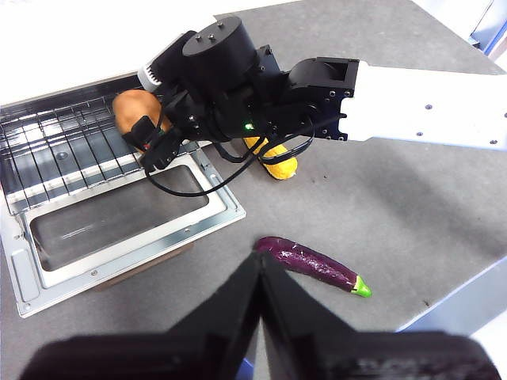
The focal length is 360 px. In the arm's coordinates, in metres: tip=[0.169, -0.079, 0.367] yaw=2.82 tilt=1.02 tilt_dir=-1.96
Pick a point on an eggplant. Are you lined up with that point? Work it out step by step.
Eggplant: pixel (309, 265)
Going straight down, the gripper lands: below the picture
Error right in the picture ≈ 0.101 m
Error up in the picture ≈ 0.165 m
Picture right, in the arm's axes = (cos(yaw), sin(yaw)) = (cos(2.82), sin(2.82)) = (-0.949, 0.316)
Picture up, in the arm's axes = (-sin(yaw), cos(yaw)) = (-0.316, -0.949)
Move = error right × picture right + error up × picture up = 0.101 × (-0.949, 0.316) + 0.165 × (-0.316, -0.949) = (-0.148, -0.125) m
New position = tip + move = (0.169, -0.079) + (-0.148, -0.125) = (0.021, -0.204) m
Length of the move = √((-0.148)² + (-0.125)²) = 0.194 m
Lined up (within 0.02 m)? 0.194 ≥ 0.02, so no
